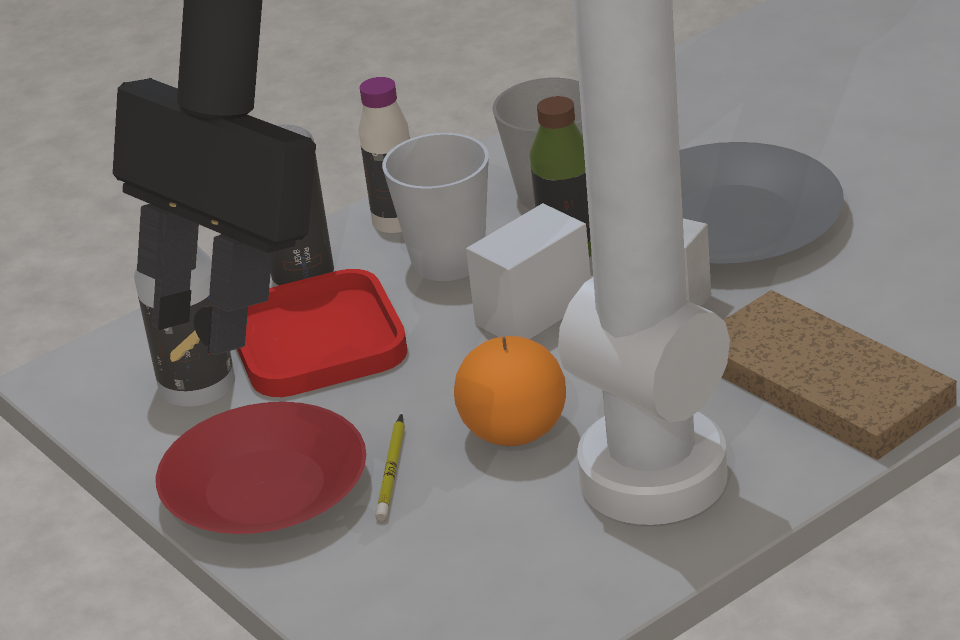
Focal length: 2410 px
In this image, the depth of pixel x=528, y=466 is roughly 5.9 feet.
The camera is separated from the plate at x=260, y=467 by 5.9 feet.
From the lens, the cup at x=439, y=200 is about 6.4 feet away.
